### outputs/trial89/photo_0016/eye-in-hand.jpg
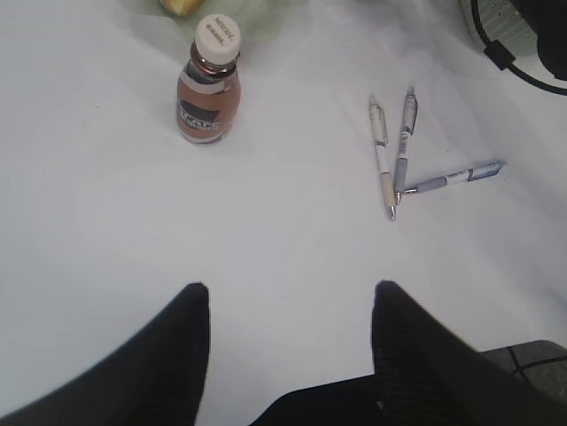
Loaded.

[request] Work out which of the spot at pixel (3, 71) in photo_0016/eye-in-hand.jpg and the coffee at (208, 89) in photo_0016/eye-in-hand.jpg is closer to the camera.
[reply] the coffee at (208, 89) in photo_0016/eye-in-hand.jpg
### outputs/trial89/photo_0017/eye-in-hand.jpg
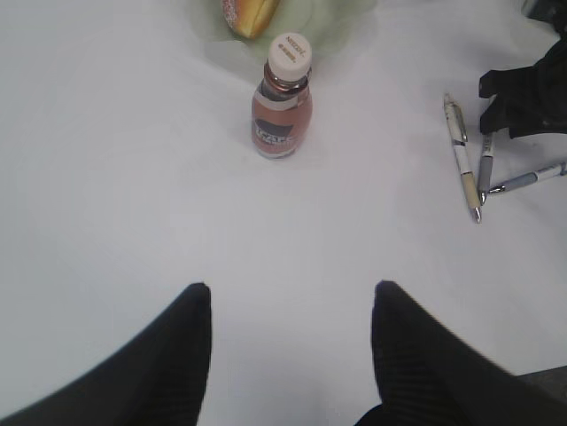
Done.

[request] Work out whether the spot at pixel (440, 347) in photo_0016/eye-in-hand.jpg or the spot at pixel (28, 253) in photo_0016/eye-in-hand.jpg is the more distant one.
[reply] the spot at pixel (28, 253) in photo_0016/eye-in-hand.jpg
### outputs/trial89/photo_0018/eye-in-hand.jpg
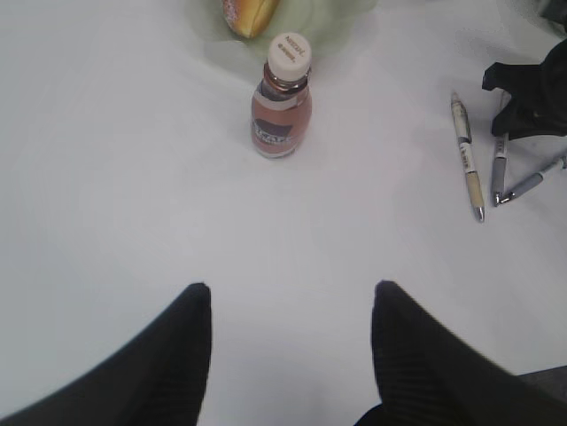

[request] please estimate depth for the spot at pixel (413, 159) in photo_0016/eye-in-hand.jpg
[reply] around 20 inches
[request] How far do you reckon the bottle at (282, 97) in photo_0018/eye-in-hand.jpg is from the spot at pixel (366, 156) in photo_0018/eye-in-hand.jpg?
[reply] around 6 inches
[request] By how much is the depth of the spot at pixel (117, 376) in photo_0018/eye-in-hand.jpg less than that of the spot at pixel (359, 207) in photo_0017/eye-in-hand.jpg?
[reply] 15 inches
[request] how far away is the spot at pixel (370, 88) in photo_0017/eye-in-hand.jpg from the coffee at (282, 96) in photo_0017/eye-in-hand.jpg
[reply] around 7 inches
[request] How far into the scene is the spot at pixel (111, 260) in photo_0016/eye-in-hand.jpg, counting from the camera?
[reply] around 16 inches
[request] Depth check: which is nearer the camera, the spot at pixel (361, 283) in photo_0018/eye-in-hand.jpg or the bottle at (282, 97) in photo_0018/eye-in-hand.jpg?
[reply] the bottle at (282, 97) in photo_0018/eye-in-hand.jpg
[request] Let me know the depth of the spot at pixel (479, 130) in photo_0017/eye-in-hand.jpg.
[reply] around 19 inches
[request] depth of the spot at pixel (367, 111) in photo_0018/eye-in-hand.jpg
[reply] around 19 inches
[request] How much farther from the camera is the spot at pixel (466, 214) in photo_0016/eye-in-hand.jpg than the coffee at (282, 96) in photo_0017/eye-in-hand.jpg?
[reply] 7 inches
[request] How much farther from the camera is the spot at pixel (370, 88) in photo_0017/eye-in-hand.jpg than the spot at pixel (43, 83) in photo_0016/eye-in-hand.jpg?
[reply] 3 inches
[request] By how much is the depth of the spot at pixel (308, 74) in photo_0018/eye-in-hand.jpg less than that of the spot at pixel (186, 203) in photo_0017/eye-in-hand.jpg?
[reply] 4 inches
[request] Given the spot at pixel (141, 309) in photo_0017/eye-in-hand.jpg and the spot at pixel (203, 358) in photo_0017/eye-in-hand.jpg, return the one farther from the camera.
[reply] the spot at pixel (141, 309) in photo_0017/eye-in-hand.jpg
